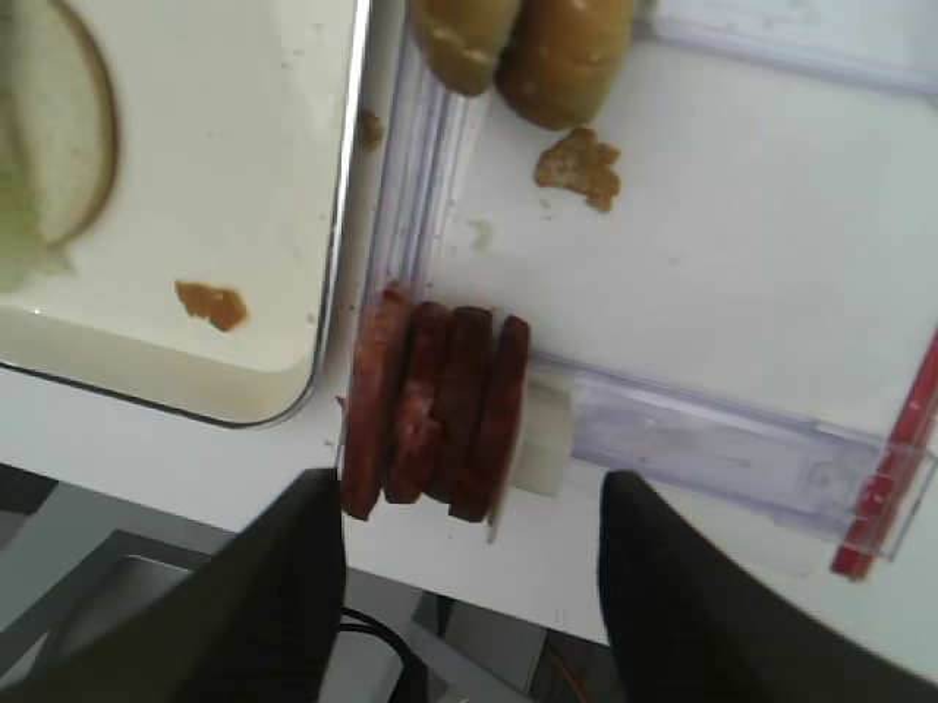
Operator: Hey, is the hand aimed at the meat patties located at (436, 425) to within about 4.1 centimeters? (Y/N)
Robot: Y
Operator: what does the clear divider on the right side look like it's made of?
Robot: Clear plastic
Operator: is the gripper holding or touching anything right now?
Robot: It doesn't look like it's holding anything; the jaws are open.
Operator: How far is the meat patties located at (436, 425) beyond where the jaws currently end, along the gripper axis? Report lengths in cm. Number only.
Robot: 6.5
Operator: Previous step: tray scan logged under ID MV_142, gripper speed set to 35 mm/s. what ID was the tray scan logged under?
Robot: The tray scan was logged under MV_142.
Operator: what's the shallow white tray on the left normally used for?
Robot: It's normally used for holding or serving food.
